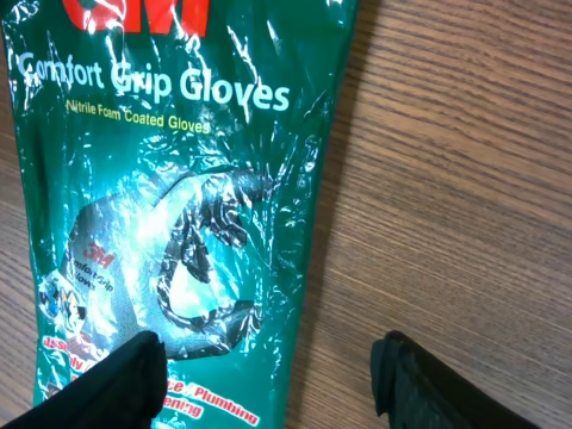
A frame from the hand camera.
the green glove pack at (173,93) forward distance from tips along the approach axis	6.8 centimetres
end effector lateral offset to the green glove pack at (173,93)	left 3.4 centimetres
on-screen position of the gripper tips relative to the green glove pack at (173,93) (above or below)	below
